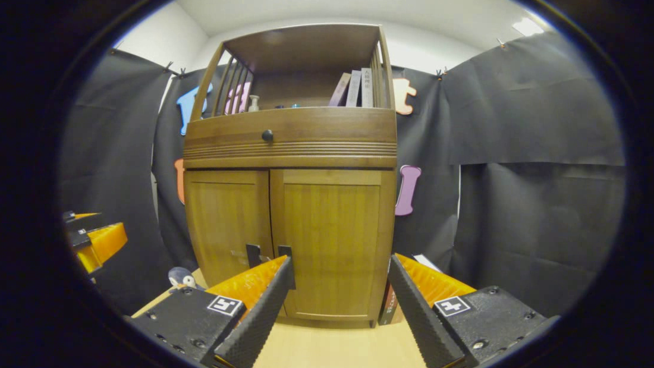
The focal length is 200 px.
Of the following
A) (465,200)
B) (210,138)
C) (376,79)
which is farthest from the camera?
(465,200)

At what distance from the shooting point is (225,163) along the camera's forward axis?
407 millimetres

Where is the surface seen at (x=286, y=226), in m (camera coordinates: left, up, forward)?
(0.093, -0.111, 0.419)

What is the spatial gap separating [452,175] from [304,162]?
37.73 inches

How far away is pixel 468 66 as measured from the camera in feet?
2.144

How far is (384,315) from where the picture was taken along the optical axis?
1.522 ft

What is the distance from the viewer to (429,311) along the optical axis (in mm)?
64

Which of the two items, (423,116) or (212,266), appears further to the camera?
(423,116)

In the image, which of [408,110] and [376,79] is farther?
[408,110]

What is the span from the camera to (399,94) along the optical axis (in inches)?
36.12

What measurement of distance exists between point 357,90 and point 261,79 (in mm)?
512

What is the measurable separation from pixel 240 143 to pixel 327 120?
210 millimetres

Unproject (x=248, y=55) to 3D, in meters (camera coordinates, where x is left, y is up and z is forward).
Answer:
(0.353, 0.621, 0.587)

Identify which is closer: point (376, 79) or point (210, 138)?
point (210, 138)

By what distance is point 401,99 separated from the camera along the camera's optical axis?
917 millimetres

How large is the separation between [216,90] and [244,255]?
0.964 meters

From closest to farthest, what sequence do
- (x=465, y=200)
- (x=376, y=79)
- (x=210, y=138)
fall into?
(x=210, y=138) < (x=376, y=79) < (x=465, y=200)

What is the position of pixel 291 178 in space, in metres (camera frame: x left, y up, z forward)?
(0.077, 0.013, 0.408)

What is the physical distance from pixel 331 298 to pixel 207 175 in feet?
1.612

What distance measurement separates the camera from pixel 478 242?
2.239 feet

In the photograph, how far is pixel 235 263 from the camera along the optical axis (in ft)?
1.444

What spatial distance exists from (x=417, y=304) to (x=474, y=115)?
106.1cm

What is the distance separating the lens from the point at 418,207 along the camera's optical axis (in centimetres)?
95.1
